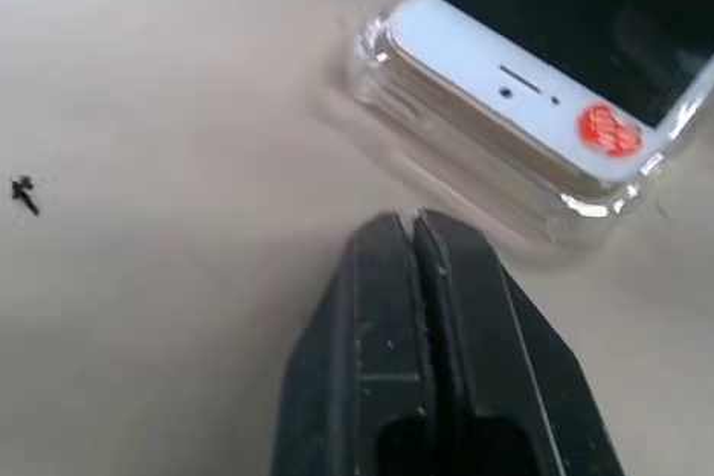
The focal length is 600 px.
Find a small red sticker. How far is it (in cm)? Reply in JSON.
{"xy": [609, 131], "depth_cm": 10.4}
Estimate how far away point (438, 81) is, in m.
0.111
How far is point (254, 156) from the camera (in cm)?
11.2
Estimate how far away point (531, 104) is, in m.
0.107
